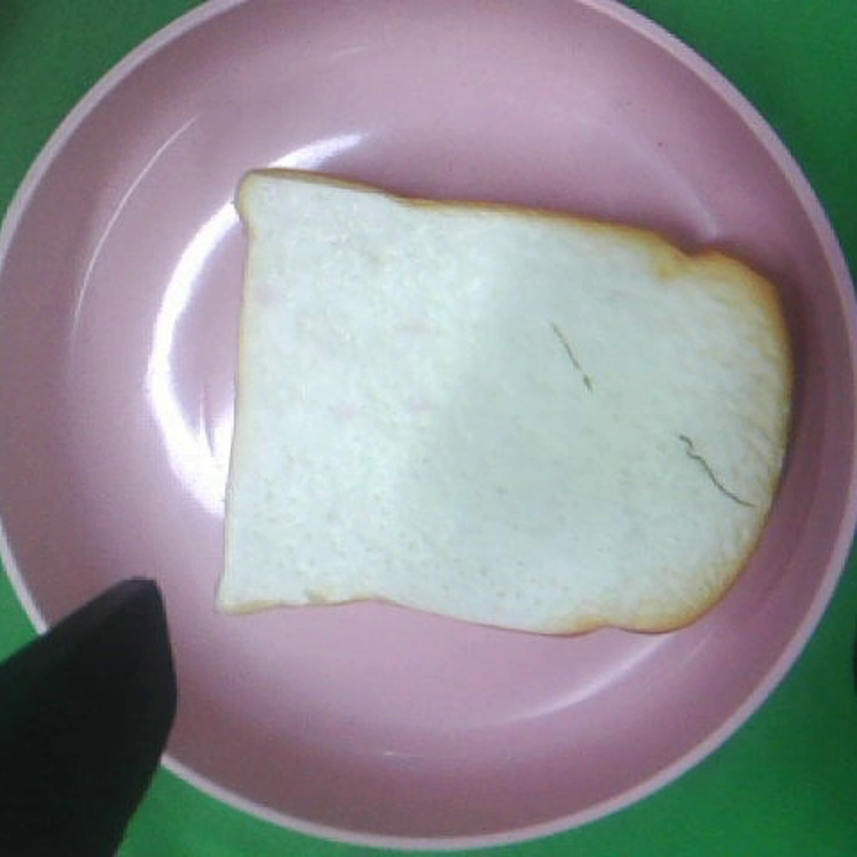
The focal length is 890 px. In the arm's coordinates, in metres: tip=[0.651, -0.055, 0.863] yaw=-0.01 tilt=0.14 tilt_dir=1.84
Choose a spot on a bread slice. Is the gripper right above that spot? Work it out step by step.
Bread slice: pixel (515, 415)
Where the gripper would land: (502, 437)
Gap right in the image ≈ 0.003 m
Gap up in the image ≈ 0.005 m
Image right, in the arm's axes = (cos(yaw), sin(yaw)) = (cos(-0.01), sin(-0.01)) = (1.000, -0.010)
Image up, in the arm's axes = (-sin(yaw), cos(yaw)) = (0.010, 1.000)
Move = gap right · image right + gap up · image up = 0.003 · (1.000, -0.010) + 0.005 · (0.010, 1.000) = (0.003, 0.005) m
Goal = tip + move = (0.651, -0.055) + (0.003, 0.005) = (0.654, -0.050) m
Length of the move = √(0.003² + 0.005²) = 0.006 m
Lined up (within 0.02 m)? 0.006 < 0.02, so yes
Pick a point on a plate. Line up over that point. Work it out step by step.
Plate: pixel (379, 723)
Where the gripper would land: (502, 437)
Gap right in the image ≈ -0.031 m
Gap up in the image ≈ -0.082 m
Image right, in the arm's axes = (cos(yaw), sin(yaw)) = (cos(-0.01), sin(-0.01)) = (1.000, -0.010)
Image up, in the arm's axes = (-sin(yaw), cos(yaw)) = (0.010, 1.000)
Move = gap right · image right + gap up · image up = -0.031 · (1.000, -0.010) + (-0.082) · (0.010, 1.000) = (-0.032, -0.082) m
Goal = tip + move = (0.651, -0.055) + (-0.032, -0.082) = (0.619, -0.137) m
Length of the move = √((-0.032)² + (-0.082)²) = 0.088 m
Already lined up (within 0.02 m)? 0.088 ≥ 0.02, so no
